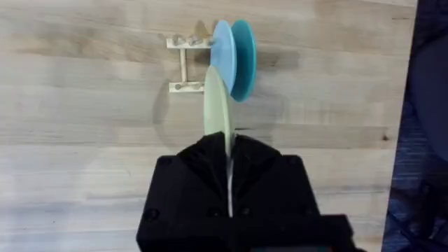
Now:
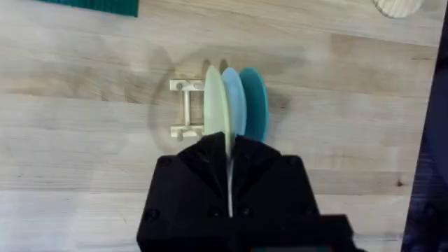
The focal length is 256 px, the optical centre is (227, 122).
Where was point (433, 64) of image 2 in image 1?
[412, 24]
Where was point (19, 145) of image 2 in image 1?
[30, 102]
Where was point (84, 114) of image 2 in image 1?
[88, 72]
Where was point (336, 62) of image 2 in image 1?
[321, 22]
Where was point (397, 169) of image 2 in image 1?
[382, 123]
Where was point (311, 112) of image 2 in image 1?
[299, 69]
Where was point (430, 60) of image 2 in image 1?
[409, 20]
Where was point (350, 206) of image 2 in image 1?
[340, 159]
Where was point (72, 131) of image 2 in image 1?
[78, 88]
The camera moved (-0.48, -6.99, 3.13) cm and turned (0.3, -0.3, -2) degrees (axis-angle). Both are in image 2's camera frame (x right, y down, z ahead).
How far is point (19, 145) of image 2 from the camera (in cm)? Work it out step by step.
Match in image 1: (30, 102)
Lens distortion: small
Corrected for the turn = (30, 102) rotated by (-0.3, 0.3, 2) degrees = (33, 97)
Disparity in y = 97 − 145 = -48 px
Pixels from centre = 97 − 122 = -25 px
Depth = (focal length × move down − pixels from centre × move ahead) ÷ disparity = (256 × (-6.99) − (-25) × 3.13) ÷ (-48) = (-1789.44 − (-78.25)) ÷ (-48) = -1711.19 ÷ (-48) = 35.6 cm
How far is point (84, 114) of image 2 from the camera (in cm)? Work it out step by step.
Match in image 1: (88, 72)
Lens distortion: small
Corrected for the turn = (88, 72) rotated by (-0.3, 0.3, 2) degrees = (92, 69)
Disparity in y = 69 − 114 = -45 px
Pixels from centre = 69 − 122 = -53 px
Depth = (focal length × move down − pixels from centre × move ahead) ÷ disparity = (256 × (-6.99) − (-53) × 3.13) ÷ (-45) = (-1789.44 − (-165.89)) ÷ (-45) = -1623.55 ÷ (-45) = 36.1 cm
